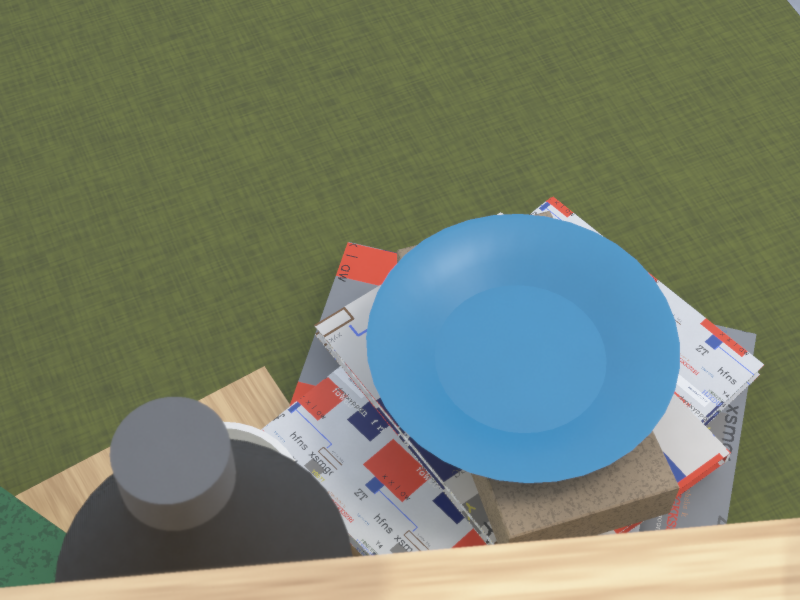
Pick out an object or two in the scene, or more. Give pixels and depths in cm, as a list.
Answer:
- plate (523, 348): 65.3 cm

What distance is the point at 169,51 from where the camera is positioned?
2.777ft

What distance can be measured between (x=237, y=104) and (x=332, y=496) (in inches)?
10.68

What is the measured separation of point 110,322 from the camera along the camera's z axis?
0.743m

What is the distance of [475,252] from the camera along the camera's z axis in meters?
0.671

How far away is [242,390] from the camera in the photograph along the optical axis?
0.720m

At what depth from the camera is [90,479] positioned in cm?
69.3

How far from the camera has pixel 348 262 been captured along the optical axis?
74.1 centimetres

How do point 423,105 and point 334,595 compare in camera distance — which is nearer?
point 334,595

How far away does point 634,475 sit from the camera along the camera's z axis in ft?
2.043

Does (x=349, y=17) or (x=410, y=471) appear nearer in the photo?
(x=410, y=471)

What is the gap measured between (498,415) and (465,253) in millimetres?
83

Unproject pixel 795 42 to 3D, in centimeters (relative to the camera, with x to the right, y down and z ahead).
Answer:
(23.7, -15.4, 85.3)

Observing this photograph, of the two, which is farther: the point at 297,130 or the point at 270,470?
the point at 297,130

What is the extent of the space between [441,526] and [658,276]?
200 millimetres

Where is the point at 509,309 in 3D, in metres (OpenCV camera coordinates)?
(0.051, 0.004, 0.665)

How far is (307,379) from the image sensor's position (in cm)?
70.3

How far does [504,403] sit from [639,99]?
0.878ft
